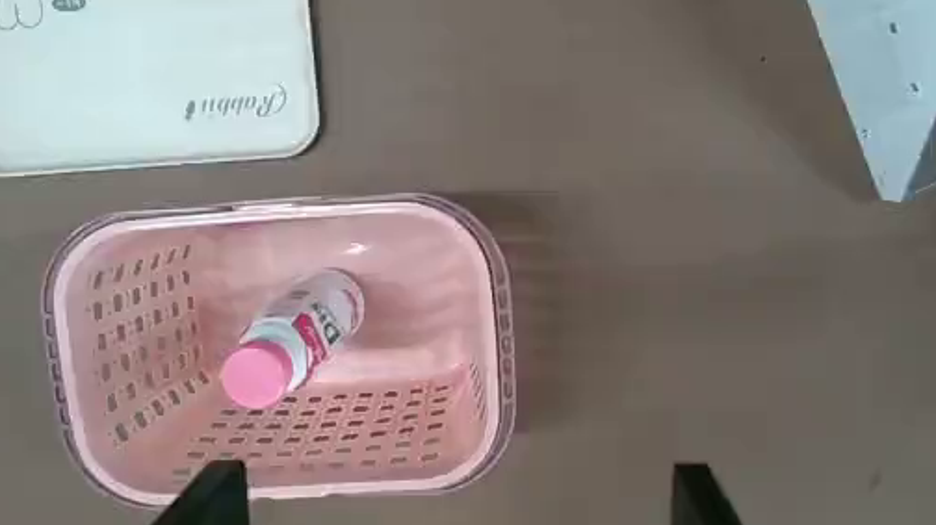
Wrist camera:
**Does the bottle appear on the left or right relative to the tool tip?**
I'm going with left.

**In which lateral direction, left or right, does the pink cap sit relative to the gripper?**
Left, I think.

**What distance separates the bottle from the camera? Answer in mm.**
I'd say 505 millimetres.

